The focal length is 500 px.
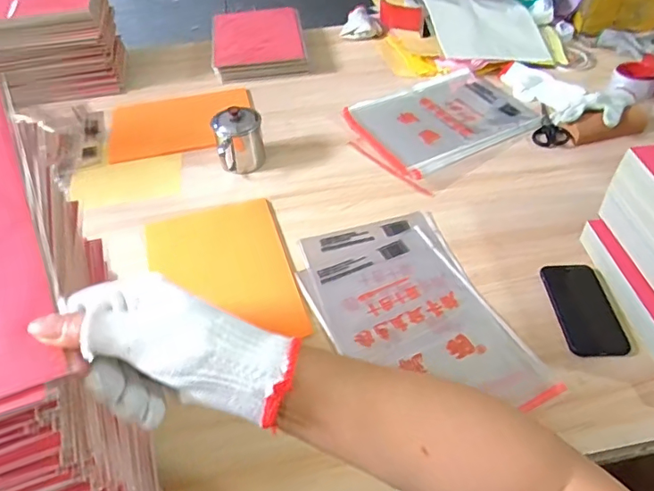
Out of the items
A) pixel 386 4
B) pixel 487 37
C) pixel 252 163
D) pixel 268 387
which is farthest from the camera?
pixel 386 4

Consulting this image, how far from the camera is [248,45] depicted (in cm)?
125.7

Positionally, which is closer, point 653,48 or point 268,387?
point 268,387

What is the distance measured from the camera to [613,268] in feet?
2.334

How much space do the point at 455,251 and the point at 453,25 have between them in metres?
0.738

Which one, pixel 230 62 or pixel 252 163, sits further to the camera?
pixel 230 62

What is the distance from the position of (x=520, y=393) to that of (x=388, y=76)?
32.44 inches

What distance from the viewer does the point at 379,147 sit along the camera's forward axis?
39.10 inches

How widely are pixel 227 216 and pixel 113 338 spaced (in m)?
0.593

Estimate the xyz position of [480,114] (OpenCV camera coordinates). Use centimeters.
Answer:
(32.7, -27.8, 106.9)

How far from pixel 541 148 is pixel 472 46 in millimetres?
390

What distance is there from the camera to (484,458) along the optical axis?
0.291 metres

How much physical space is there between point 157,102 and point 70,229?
0.747m

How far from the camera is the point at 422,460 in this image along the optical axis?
0.959 feet

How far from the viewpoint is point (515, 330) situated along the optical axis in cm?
67.6

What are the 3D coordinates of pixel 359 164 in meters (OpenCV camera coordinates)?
(0.062, -0.155, 0.963)

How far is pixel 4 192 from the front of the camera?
34.9cm

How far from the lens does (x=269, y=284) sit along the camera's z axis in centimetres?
76.4

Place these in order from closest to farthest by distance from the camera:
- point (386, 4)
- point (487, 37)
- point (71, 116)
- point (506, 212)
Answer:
point (506, 212)
point (71, 116)
point (487, 37)
point (386, 4)

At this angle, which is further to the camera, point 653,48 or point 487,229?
point 653,48

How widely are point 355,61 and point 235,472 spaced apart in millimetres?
1009

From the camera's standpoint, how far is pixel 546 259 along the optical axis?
2.679 feet

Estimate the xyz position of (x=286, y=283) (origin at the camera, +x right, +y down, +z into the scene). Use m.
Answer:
(-0.061, 0.057, 0.761)
